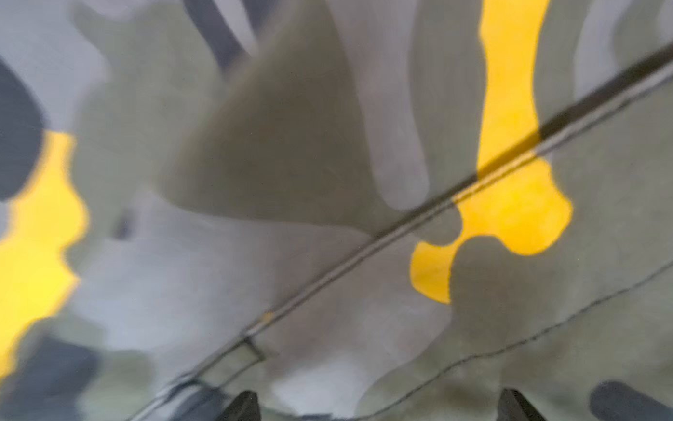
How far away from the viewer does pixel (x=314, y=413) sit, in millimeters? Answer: Close to 119 millimeters.
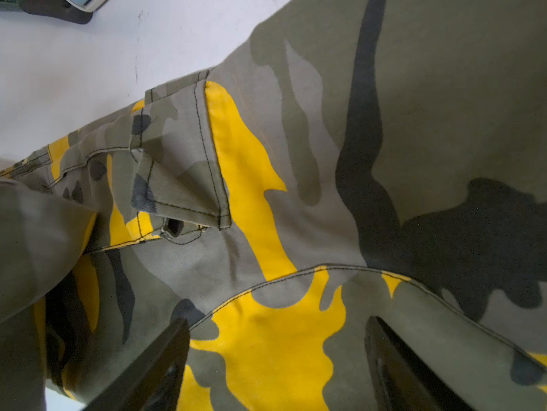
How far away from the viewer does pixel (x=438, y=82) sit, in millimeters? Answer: Close to 86 millimeters.
